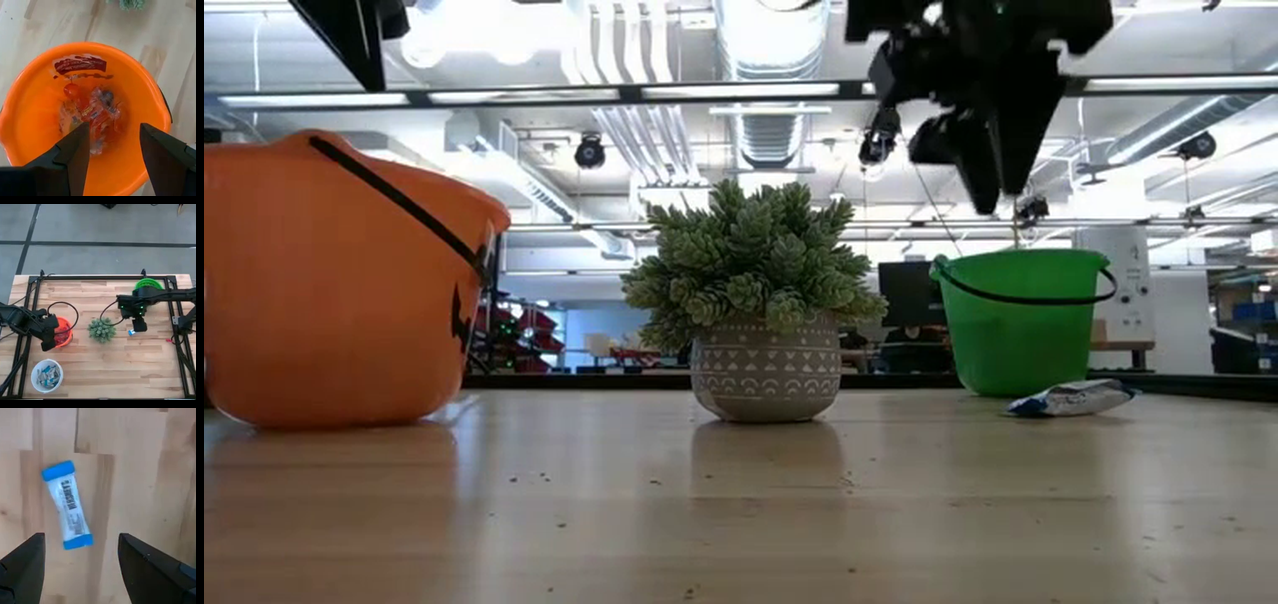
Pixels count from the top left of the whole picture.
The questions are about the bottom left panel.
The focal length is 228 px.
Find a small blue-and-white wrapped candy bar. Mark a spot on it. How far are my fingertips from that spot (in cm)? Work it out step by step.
Where the fingertips would meet: at (87, 546), depth: about 10.9 cm
Small blue-and-white wrapped candy bar: at (67, 505), depth: about 24.0 cm
Forward = object depth - fingertip depth = 24.0 - 10.9 = 13.1 cm
Right of the fingertips: about -0.8 cm
Down from the fingertips: about -2.1 cm
Distance = sqrt(forward^2 + right^2 + down^2) = sqrt(13.1^2 + (-0.8)^2 + (-2.1)^2) = 13.3 cm
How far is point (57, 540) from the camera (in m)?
0.271
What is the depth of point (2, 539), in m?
0.277
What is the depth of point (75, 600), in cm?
29.8
